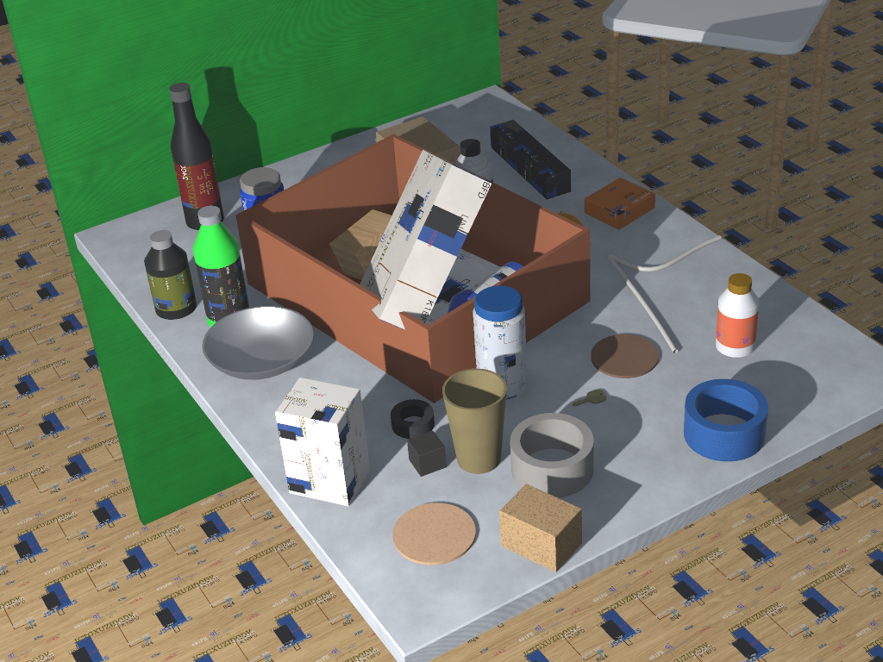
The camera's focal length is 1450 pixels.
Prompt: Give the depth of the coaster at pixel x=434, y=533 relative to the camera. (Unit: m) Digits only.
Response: 1.69

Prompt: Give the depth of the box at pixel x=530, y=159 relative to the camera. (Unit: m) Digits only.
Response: 2.27

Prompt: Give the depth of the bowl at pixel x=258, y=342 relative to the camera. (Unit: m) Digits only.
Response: 2.00

